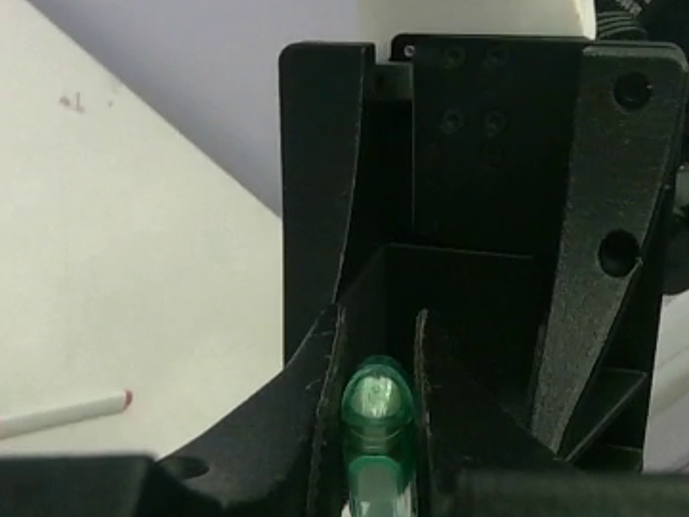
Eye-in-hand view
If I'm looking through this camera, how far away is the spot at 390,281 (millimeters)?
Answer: Estimated at 189mm.
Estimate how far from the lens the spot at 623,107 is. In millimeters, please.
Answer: Estimated at 143mm.
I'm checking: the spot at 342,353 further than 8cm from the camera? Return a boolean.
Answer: true
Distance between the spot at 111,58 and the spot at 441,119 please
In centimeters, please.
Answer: The distance is about 76.2cm.
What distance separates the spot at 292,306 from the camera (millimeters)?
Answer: Roughly 161mm.
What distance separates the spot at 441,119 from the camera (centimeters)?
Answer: Around 17.3cm.
